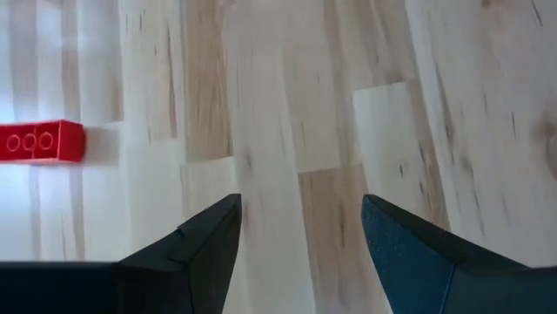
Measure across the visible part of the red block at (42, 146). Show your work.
Real span ≈ 3.3 cm
Endpoints: (42, 122), (42, 163)
Span in the image = 163 − 122 = 41 px
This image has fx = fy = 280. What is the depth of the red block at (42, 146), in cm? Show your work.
Depth = focal length × real span ÷ span in the image = 280 × 3.3 ÷ 41 = 22.5 cm
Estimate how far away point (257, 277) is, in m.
0.184
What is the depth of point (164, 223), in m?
0.203
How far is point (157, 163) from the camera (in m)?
0.210
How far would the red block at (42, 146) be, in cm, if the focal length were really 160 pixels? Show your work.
Depth = focal length × real span ÷ span in the image = 160 × 3.3 ÷ 41 = 12.9 cm
